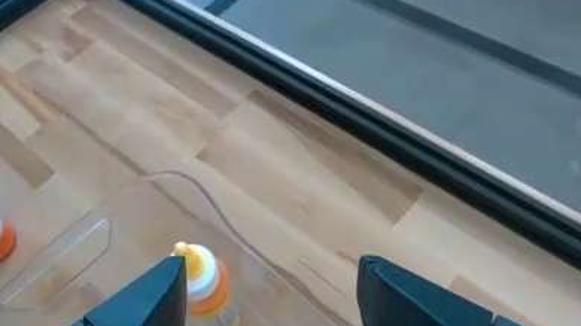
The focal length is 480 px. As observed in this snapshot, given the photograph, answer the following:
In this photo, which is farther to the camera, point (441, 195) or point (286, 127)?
point (286, 127)

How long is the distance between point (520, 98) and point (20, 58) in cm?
147.2

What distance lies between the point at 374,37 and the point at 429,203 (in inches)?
56.87

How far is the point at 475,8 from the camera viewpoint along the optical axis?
71.56 inches

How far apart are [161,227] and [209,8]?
1619 millimetres

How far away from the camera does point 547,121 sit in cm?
152.8

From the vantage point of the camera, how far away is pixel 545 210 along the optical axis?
13.99 inches

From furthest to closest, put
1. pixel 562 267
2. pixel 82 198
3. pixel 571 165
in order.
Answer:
pixel 571 165 → pixel 82 198 → pixel 562 267

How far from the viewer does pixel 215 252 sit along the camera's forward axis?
354mm

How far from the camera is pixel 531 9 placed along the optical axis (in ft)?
5.934

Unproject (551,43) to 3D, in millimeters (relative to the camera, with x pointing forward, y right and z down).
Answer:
(1713, 847, -385)

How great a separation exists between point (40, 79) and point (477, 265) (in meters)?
0.422

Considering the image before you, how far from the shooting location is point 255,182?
1.278 feet

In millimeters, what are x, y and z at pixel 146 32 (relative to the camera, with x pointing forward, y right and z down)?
(495, -148, -134)

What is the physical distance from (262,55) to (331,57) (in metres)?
1.276

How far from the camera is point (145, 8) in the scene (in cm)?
50.5

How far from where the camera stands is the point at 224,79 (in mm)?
454

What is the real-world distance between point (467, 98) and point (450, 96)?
4.9 cm

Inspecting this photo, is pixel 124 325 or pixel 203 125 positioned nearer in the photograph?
pixel 124 325

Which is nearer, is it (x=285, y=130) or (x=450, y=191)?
(x=450, y=191)

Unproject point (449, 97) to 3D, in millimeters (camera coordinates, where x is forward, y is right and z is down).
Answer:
(1584, 486, -200)

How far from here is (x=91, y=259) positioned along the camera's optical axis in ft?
1.150

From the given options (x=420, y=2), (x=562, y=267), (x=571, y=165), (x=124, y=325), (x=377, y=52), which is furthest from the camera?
(x=420, y=2)
